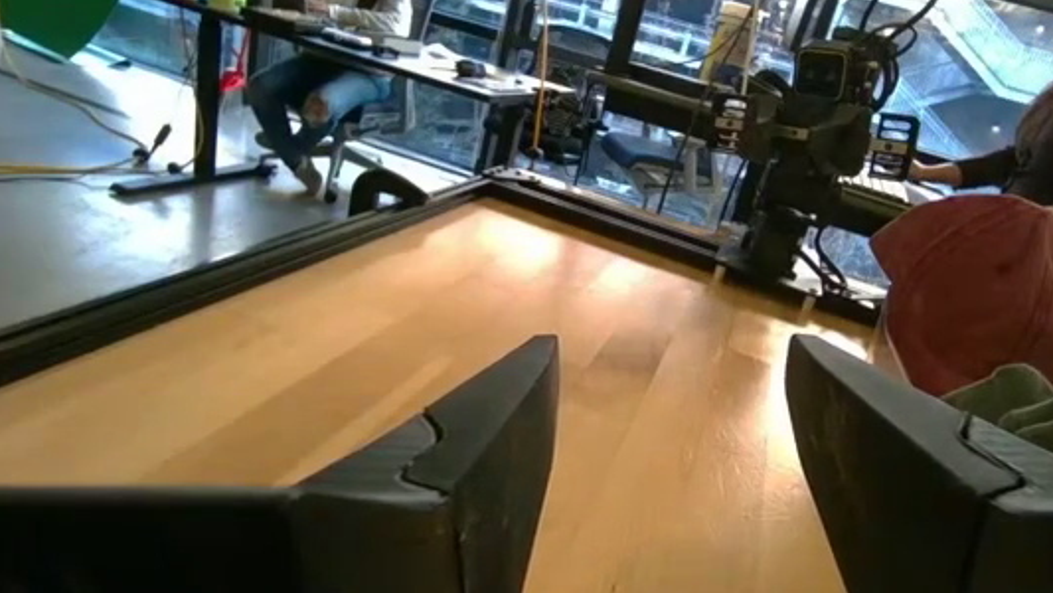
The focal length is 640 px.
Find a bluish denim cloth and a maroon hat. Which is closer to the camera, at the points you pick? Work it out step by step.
Bluish denim cloth: pixel (299, 78), depth ≈ 284.2 cm
Maroon hat: pixel (1014, 293), depth ≈ 44.0 cm
Comparison: 44.0 < 284.2
Closer: maroon hat
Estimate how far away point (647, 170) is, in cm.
296.2
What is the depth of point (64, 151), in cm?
276.3
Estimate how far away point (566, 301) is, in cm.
59.5
